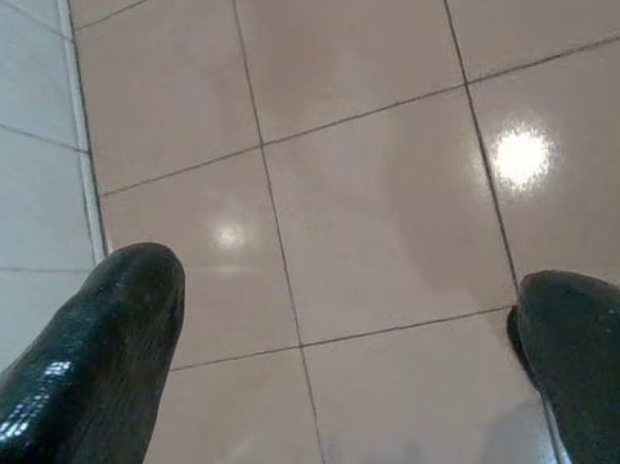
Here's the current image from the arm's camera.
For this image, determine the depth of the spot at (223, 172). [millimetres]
~803 mm

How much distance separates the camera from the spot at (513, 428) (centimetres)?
~63.7 cm

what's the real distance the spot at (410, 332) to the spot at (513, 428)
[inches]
~6.7 in

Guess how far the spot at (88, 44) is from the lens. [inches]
~35.0 in

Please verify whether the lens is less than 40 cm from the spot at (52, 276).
no

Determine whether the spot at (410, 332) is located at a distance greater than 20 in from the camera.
yes

